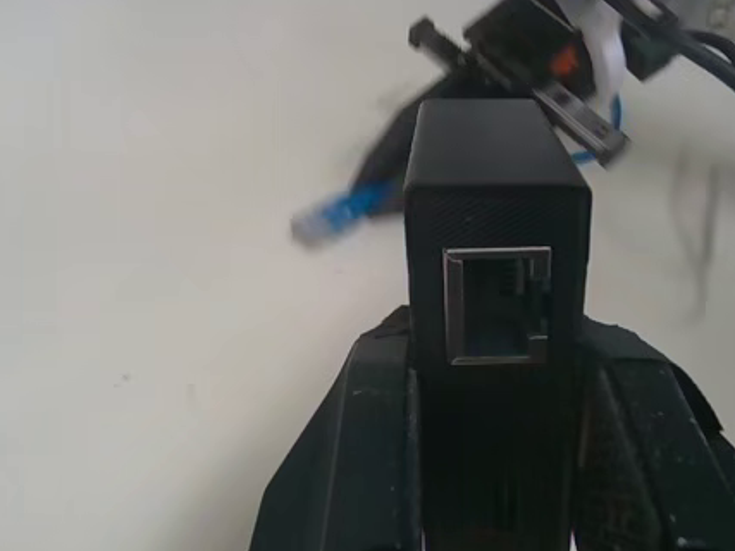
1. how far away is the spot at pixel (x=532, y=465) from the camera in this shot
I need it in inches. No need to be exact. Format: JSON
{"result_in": 3}
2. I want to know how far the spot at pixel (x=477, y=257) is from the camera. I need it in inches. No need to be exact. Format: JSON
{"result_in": 3}
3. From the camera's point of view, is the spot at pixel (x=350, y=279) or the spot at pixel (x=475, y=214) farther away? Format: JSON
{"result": "spot at pixel (x=350, y=279)"}
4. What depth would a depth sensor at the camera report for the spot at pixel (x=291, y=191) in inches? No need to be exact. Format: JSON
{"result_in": 10}
